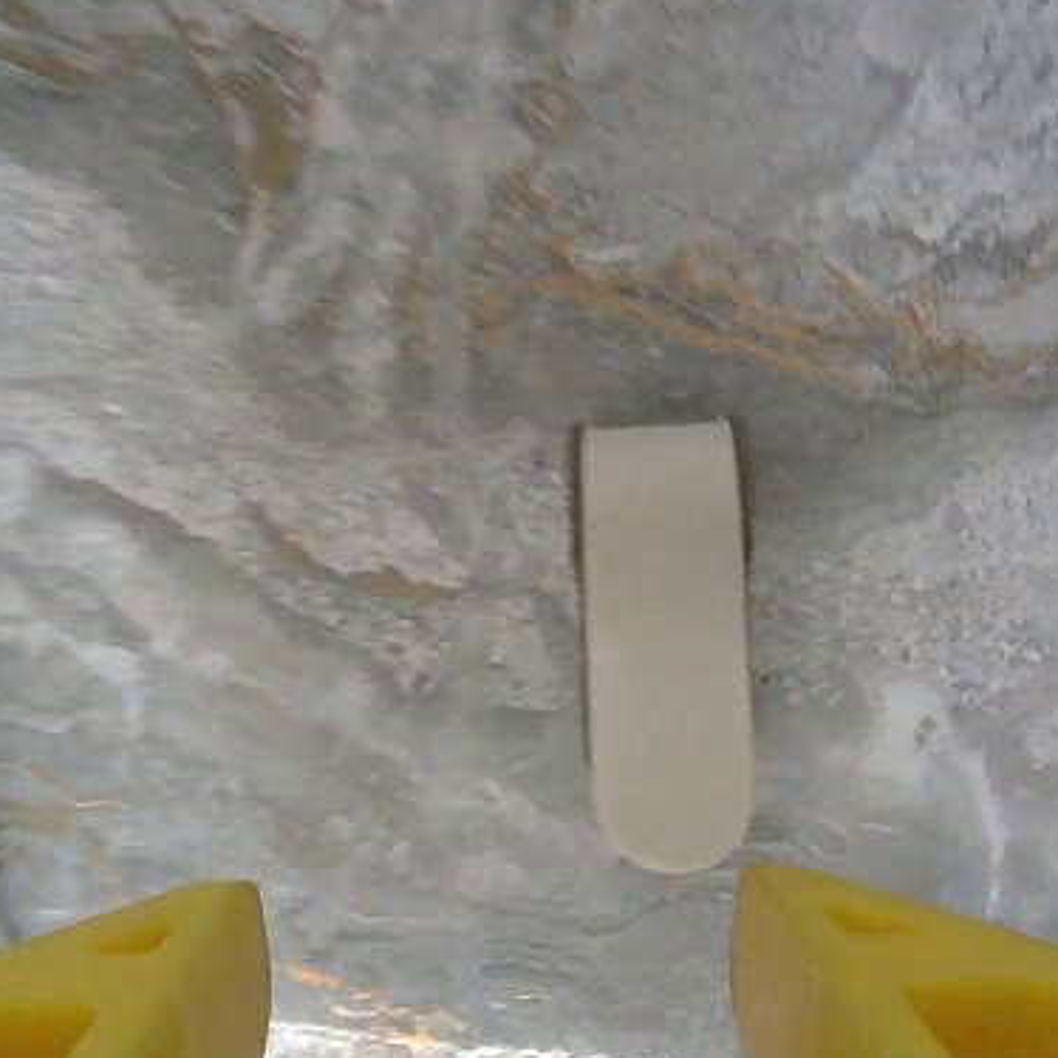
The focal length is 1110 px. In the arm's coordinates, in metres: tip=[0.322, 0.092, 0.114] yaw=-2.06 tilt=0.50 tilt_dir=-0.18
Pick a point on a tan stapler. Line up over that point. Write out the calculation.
Tan stapler: pixel (666, 640)
Going straight down, the gripper lands at: (567, 783)
Gap right in the picture ≈ 0.014 m
Gap up in the picture ≈ 0.019 m
Picture right, in the arm's axes = (cos(yaw), sin(yaw)) = (cos(-2.06), sin(-2.06)) = (-0.470, -0.883)
Picture up, in the arm's axes = (-sin(yaw), cos(yaw)) = (0.883, -0.470)
Move = gap right · picture right + gap up · picture up = 0.014 · (-0.470, -0.883) + 0.019 · (0.883, -0.470) = (0.010, -0.021) m
Target = tip + move = (0.322, 0.092) + (0.010, -0.021) = (0.332, 0.071) m
Length of the move = √(0.010² + (-0.021)²) = 0.023 m
Lined up before the move (within 0.02 m)? 0.023 ≥ 0.02, so no
